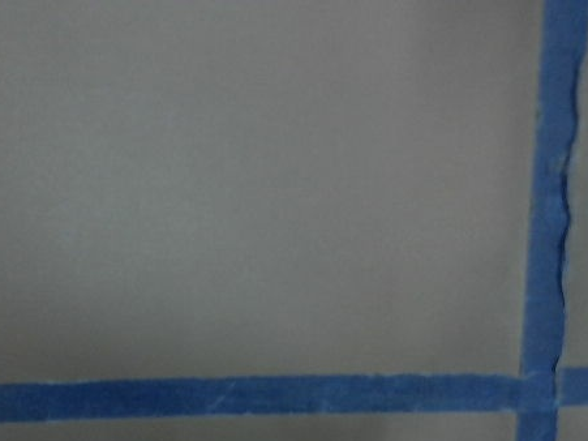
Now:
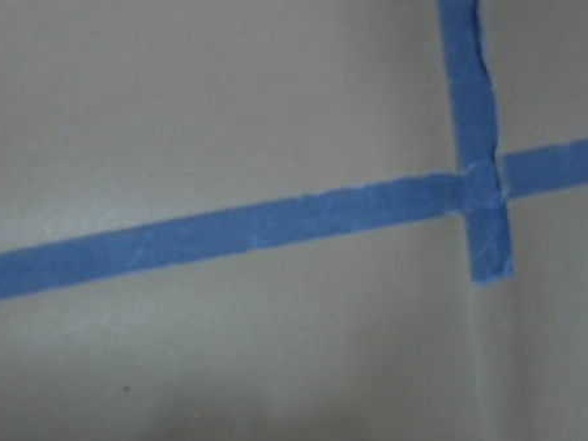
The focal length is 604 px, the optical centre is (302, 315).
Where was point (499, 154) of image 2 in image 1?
[560, 367]
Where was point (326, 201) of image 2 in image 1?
[395, 382]
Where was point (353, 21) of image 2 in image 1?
[449, 234]
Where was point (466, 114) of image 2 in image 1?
[536, 328]
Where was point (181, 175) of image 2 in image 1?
[270, 341]
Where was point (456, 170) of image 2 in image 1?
[518, 374]
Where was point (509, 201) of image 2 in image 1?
[561, 408]
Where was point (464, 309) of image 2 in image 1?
out of view
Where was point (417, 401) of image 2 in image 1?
out of view
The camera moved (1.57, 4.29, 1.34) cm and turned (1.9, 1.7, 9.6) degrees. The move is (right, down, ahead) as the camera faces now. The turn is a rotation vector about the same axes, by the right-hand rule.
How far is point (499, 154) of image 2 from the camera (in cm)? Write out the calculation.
Same point in image 1: (560, 367)
Lens distortion: small
With the camera's turn undone = (560, 367) rotated by (-1.9, -1.7, -9.6) degrees = (546, 344)
Shift in y = 344 - 154 = 190 px
Pixels from centre = 344 - 315 = 29 px
Depth = (focal length * move down - pixels from centre * move ahead) / shift = (604 * 4.29 - 29 * 1.34) / 190 = (2591.16 - 38.86) / 190 = 2552.3 / 190 = 13.4 cm
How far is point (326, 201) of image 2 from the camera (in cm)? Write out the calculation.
Same point in image 1: (395, 382)
Lens distortion: small
With the camera's turn undone = (395, 382) rotated by (-1.9, -1.7, -9.6) degrees = (389, 387)
Shift in y = 387 - 201 = 186 px
Pixels from centre = 387 - 315 = 72 px
Depth = (focal length * move down - pixels from centre * move ahead) / shift = (604 * 4.29 - 72 * 1.34) / 186 = (2591.16 - 96.48) / 186 = 2494.68 / 186 = 13.4 cm
